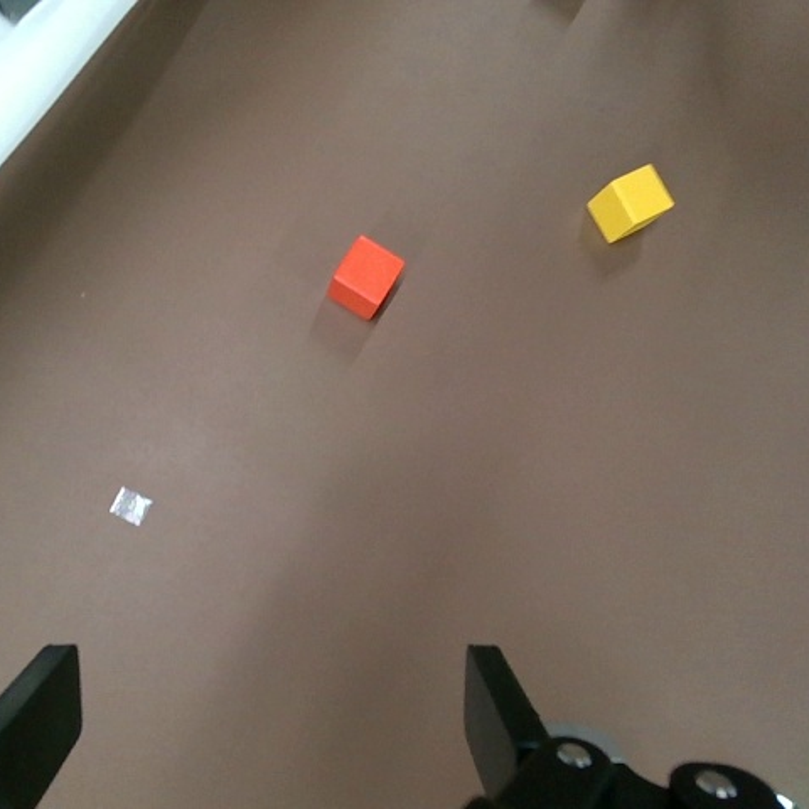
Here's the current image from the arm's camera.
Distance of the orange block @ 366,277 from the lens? Approx. 23.1 inches
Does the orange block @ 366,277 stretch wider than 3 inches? Nope
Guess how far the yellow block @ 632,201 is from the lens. Approx. 24.6 inches
